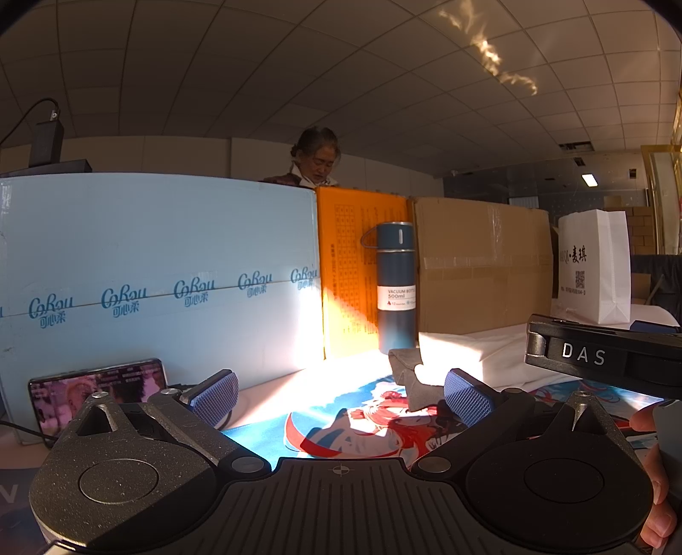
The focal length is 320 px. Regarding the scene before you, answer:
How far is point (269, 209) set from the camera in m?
0.41

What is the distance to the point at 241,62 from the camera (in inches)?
80.07

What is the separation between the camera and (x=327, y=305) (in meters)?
0.50

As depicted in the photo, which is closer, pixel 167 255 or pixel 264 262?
pixel 167 255

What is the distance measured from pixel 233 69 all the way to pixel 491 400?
2976 mm

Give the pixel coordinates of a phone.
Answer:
[97,387]

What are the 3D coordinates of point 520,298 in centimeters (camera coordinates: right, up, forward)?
(40.5, -0.9, 64.8)

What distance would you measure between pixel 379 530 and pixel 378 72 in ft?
10.24

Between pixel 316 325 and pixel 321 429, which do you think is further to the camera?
pixel 316 325

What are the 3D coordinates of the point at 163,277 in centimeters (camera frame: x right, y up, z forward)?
(-19.3, 1.8, 30.3)

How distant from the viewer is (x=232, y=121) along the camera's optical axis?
3120mm

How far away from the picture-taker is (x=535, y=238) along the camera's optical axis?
647 mm

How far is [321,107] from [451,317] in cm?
324.0

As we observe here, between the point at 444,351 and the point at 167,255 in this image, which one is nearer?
the point at 167,255

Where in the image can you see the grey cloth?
(409, 376)

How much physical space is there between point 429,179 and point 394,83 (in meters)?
3.18

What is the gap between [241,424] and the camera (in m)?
0.29

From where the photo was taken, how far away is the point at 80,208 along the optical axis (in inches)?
8.98

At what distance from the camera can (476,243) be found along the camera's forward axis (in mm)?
598

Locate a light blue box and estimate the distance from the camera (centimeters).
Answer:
(158,273), 30.0 centimeters
